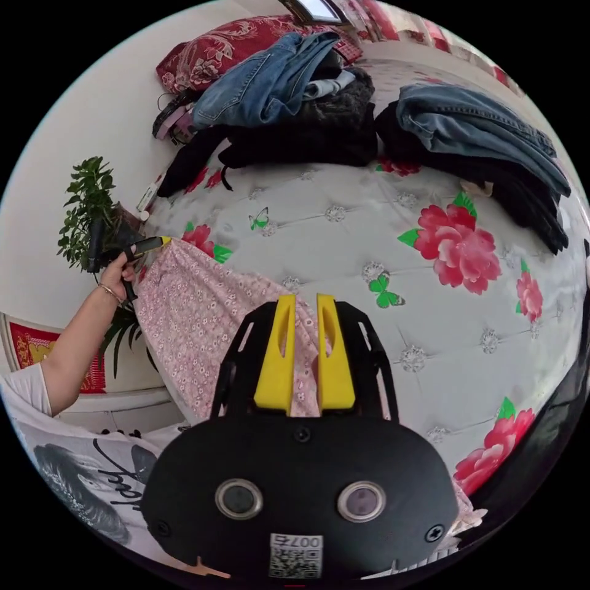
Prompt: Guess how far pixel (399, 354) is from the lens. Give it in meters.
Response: 0.183 m.

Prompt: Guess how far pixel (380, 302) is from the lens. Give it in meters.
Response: 0.204 m.

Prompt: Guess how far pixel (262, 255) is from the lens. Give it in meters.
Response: 0.293 m.

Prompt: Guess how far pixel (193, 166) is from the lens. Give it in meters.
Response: 0.470 m.

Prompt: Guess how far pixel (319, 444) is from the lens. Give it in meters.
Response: 0.041 m.

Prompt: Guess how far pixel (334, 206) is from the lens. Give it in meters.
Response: 0.254 m.

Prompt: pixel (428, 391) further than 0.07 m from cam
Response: Yes.

